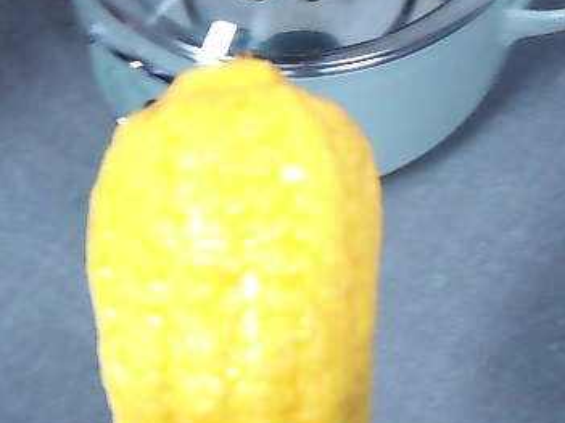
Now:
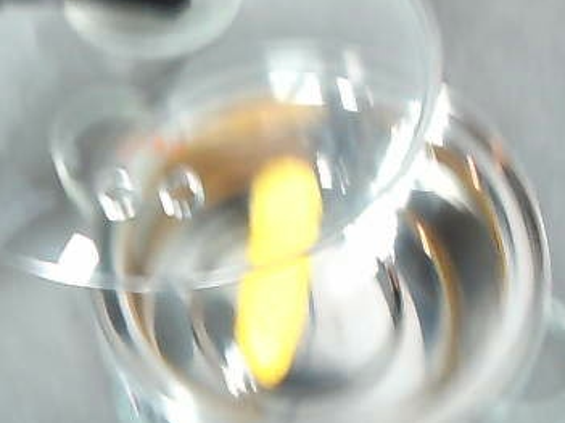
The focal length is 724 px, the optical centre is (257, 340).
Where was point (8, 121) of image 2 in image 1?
out of view
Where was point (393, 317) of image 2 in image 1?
out of view
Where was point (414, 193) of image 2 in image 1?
out of view
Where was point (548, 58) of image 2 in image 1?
out of view
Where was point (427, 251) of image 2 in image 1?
out of view
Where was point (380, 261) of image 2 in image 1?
out of view
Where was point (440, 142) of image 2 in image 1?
out of view
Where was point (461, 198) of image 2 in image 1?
out of view
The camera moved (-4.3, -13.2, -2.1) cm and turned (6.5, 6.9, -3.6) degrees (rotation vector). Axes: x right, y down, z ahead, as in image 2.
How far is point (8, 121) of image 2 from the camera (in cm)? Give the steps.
Match in image 1: out of view, so can't triangulate
Depth by eye ~ 52.8 cm
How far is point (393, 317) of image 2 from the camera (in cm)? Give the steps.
Match in image 1: out of view, so can't triangulate
Depth by eye ~ 46.3 cm
